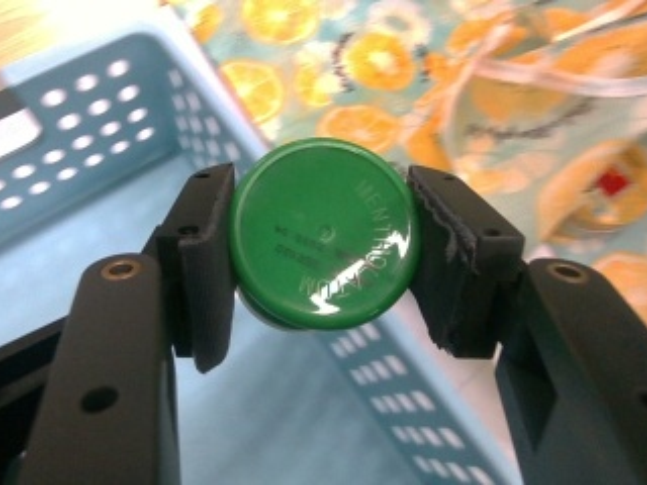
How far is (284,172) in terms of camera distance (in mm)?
82

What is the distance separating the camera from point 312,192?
0.082 meters

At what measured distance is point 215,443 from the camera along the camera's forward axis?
0.200 meters

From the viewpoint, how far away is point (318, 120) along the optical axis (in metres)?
0.269

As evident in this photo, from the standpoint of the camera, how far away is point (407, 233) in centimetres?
8.4

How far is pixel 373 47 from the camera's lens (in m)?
0.298

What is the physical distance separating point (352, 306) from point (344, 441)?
0.154 metres

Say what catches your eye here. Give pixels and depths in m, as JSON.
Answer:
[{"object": "round green tin", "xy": [322, 235], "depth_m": 0.081}]

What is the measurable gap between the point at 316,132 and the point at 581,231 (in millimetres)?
162

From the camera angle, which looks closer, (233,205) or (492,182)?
(233,205)

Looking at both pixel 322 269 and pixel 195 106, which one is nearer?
pixel 322 269

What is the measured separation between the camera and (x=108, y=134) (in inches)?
8.31

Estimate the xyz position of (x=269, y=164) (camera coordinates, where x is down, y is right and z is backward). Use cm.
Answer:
(-1.5, -1.0, -8.2)

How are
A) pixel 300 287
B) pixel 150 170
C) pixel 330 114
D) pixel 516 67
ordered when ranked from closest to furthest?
pixel 300 287 → pixel 516 67 → pixel 150 170 → pixel 330 114

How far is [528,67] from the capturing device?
0.196 metres

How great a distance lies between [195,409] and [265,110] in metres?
0.173

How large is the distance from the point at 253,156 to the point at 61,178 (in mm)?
117

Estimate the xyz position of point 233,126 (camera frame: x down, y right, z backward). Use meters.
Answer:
(-0.045, -0.035, -0.167)
